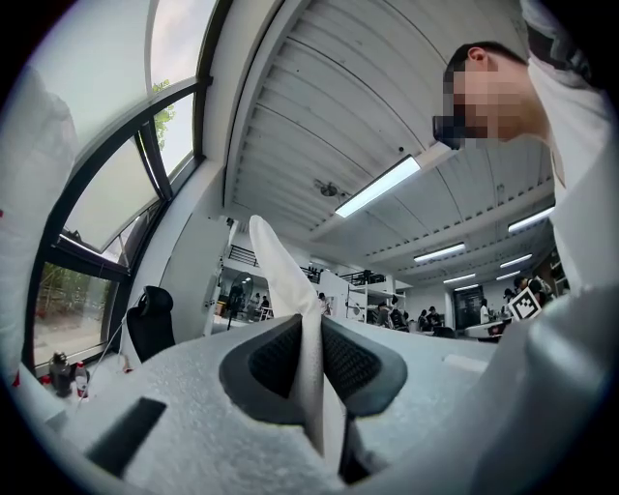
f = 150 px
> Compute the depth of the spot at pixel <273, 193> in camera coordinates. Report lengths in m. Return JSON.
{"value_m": 2.33}
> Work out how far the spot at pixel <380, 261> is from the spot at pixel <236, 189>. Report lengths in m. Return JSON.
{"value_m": 4.04}
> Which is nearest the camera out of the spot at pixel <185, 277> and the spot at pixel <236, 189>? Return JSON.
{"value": "spot at pixel <185, 277>"}
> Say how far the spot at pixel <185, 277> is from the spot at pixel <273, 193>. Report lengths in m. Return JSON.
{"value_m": 1.80}
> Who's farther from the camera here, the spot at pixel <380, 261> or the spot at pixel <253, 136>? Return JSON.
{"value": "spot at pixel <380, 261>"}
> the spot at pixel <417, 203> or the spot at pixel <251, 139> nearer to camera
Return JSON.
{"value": "spot at pixel <251, 139>"}
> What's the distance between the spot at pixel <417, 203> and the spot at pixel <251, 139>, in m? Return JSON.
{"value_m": 2.55}
